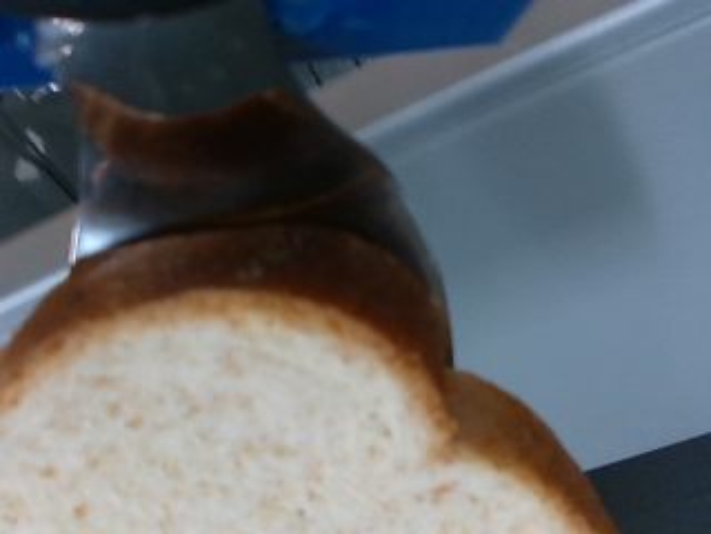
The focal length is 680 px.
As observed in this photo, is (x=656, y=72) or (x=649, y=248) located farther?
(x=649, y=248)

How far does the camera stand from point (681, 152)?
184mm

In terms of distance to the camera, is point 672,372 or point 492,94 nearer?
point 492,94

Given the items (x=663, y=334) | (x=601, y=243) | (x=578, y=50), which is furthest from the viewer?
(x=663, y=334)

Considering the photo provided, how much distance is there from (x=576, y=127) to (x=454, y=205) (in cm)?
3.8

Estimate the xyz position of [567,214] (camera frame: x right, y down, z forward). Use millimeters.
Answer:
(58, -14, 195)

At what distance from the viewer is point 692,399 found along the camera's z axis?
25.8 centimetres

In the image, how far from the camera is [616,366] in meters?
0.24

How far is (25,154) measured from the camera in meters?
0.30

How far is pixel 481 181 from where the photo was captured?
0.611 feet

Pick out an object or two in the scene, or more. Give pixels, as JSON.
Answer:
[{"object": "toast", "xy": [245, 423]}]

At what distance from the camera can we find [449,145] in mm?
179

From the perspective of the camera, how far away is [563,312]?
221 mm

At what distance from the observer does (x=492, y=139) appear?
0.584 ft

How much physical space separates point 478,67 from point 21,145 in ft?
0.71

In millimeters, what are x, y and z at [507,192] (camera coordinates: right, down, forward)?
(39, -20, 189)

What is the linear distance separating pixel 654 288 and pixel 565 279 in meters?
0.03
